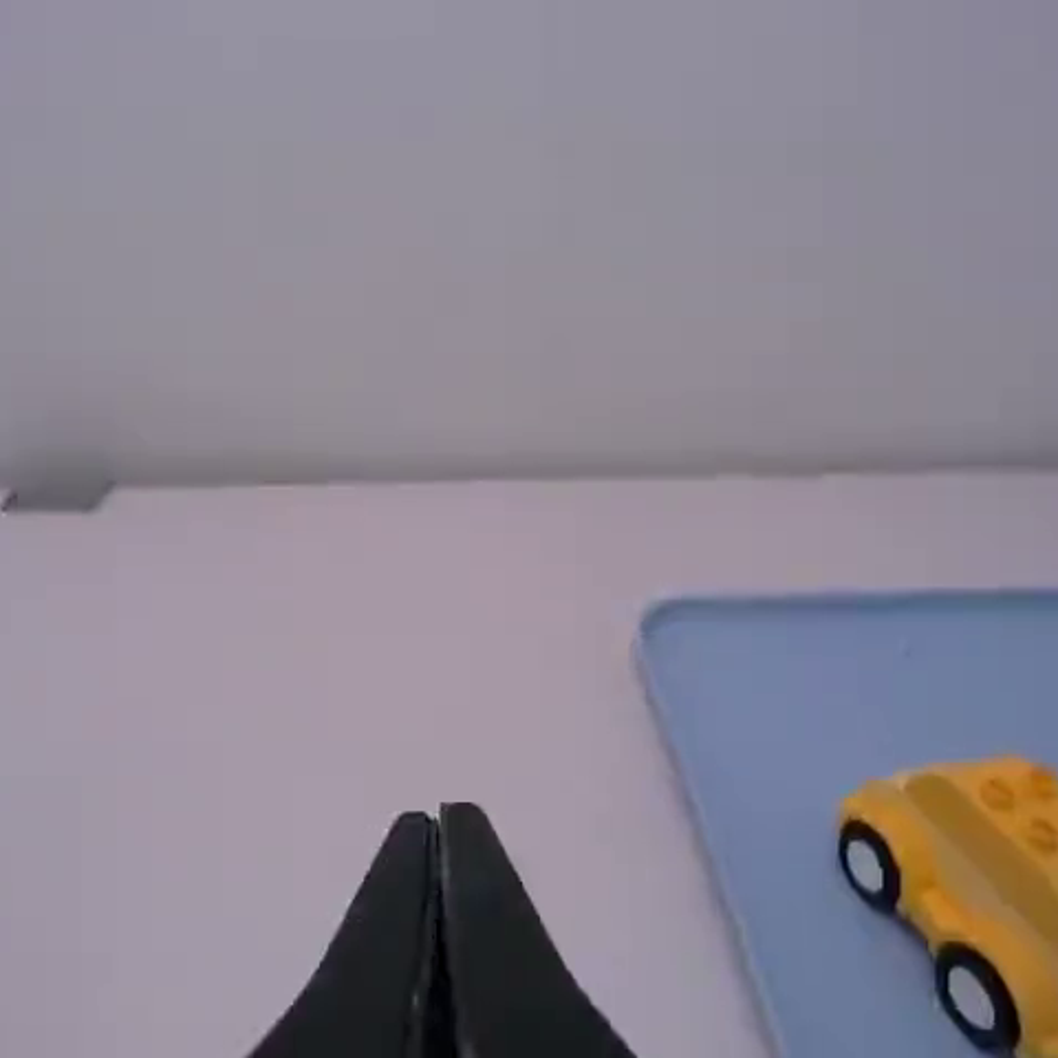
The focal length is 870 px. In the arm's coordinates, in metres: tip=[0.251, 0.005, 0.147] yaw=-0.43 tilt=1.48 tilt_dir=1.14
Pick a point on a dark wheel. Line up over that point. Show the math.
Dark wheel: at (975, 997)
Spot straight below the gripper: below the image
Gap right in the image ~ 0.159 m
Gap up in the image ~ 0.087 m
Image right, in the arm's axes = (cos(yaw), sin(yaw)) = (cos(-0.43), sin(-0.43)) = (0.909, -0.417)
Image up, in the arm's axes = (-sin(yaw), cos(yaw)) = (0.417, 0.909)
Move = gap right * image right + gap up * image up = 0.159 * (0.909, -0.417) + 0.087 * (0.417, 0.909) = (0.181, 0.013) m
New position = tip + move = (0.251, 0.005) + (0.181, 0.013) = (0.432, 0.018) m
Length of the move = sqrt(0.181**2 + 0.013**2) = 0.181 m
Lined up already (within 0.02 m)? 0.181 >= 0.02, so no
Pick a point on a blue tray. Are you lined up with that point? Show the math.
Blue tray: at (790, 699)
Spot straight below the gripper: below the image
Gap right in the image ~ 0.157 m
Gap up in the image ~ 0.236 m
Image right, in the arm's axes = (cos(yaw), sin(yaw)) = (cos(-0.43), sin(-0.43)) = (0.909, -0.417)
Image up, in the arm's axes = (-sin(yaw), cos(yaw)) = (0.417, 0.909)
Move = gap right * image right + gap up * image up = 0.157 * (0.909, -0.417) + 0.236 * (0.417, 0.909) = (0.241, 0.149) m
New position = tip + move = (0.251, 0.005) + (0.241, 0.149) = (0.492, 0.154) m
Length of the move = sqrt(0.241**2 + 0.149**2) = 0.283 m
Lined up (within 0.02 m)? 0.283 >= 0.02, so no
